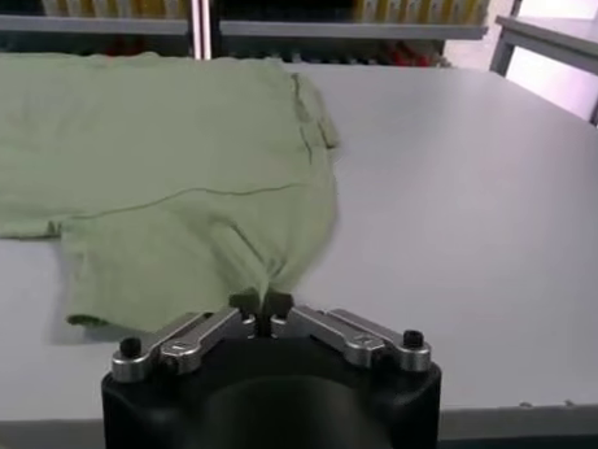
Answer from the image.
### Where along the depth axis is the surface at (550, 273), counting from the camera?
28.4 cm

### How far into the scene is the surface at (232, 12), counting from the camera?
133.8 cm

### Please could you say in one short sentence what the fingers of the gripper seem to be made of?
The gripper's fingers seem to be made mostly of silver metal with dark tips.

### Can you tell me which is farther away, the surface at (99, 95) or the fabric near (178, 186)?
The surface at (99, 95)

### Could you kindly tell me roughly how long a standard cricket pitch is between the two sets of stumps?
About 20 metres (22 yards)

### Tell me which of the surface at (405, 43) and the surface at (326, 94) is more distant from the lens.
The surface at (405, 43)

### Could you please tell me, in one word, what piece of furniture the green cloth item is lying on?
Table

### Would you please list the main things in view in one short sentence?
A green garment, a pale table, a black and silver gripper, and shelves with yellow items in the background are in view.

